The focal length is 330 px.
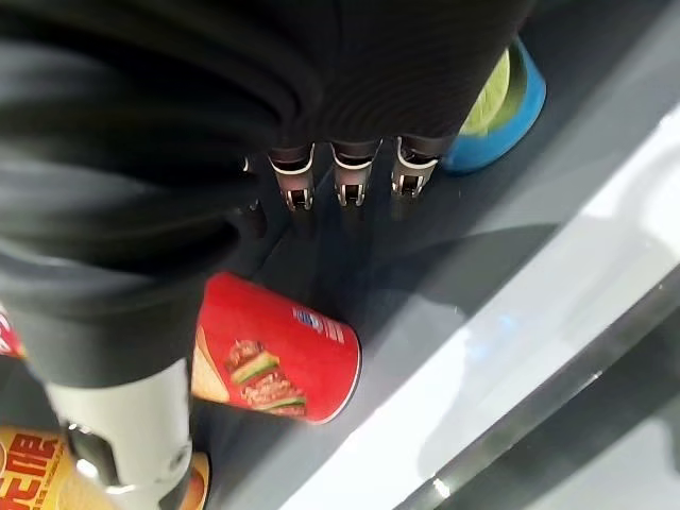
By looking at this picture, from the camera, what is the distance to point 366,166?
0.153 m

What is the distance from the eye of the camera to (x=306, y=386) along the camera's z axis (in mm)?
175

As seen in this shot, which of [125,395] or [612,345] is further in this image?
[612,345]

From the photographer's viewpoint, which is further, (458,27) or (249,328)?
(249,328)

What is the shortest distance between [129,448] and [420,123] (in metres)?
0.097

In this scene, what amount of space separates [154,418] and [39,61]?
0.062 metres

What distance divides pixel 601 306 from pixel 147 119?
14.7 centimetres

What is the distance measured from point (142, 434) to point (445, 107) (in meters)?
0.096

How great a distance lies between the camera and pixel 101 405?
6.2 cm

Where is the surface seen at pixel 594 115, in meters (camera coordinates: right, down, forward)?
(0.119, -0.069, 0.146)

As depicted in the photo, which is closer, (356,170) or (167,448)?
(167,448)

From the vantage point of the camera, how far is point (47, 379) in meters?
0.060

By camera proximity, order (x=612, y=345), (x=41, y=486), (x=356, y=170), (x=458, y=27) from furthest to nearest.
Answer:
(x=41, y=486) > (x=356, y=170) > (x=612, y=345) > (x=458, y=27)

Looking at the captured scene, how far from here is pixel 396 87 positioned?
6.8cm

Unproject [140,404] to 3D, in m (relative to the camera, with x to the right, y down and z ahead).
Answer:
(-0.035, 0.025, 0.065)

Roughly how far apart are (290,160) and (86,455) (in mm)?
116

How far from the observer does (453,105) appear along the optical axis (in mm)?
77

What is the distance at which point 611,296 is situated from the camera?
11.9 cm

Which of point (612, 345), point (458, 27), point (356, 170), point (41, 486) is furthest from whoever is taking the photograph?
point (41, 486)

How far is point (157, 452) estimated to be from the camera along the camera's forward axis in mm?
75

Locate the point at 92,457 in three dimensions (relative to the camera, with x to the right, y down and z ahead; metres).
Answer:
(-0.047, 0.038, 0.070)

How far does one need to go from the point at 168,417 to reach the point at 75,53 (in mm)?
65

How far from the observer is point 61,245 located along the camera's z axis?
4.7cm
